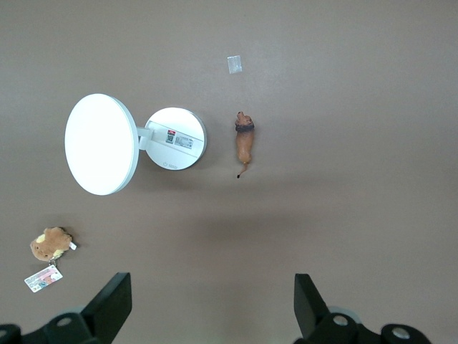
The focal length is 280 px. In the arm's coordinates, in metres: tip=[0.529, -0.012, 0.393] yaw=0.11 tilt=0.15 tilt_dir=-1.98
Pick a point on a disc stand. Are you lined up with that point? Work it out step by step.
Disc stand: at (176, 137)
Spot straight below the gripper: (240, 163)
Error right in the image: about -0.119 m
Error up in the image: about 0.054 m
Image right, in the arm's axes = (cos(yaw), sin(yaw)) = (cos(0.11), sin(0.11)) = (0.994, 0.110)
Image up, in the arm's axes = (-sin(yaw), cos(yaw)) = (-0.110, 0.994)
Move = error right * image right + error up * image up = -0.119 * (0.994, 0.110) + 0.054 * (-0.110, 0.994) = (-0.124, 0.041) m
Target = tip + move = (0.529, -0.012) + (-0.124, 0.041) = (0.405, 0.029) m
Distance to move = sqrt((-0.124)^2 + 0.041^2) = 0.131 m
Lined up (within 0.02 m)? 0.131 >= 0.02, so no
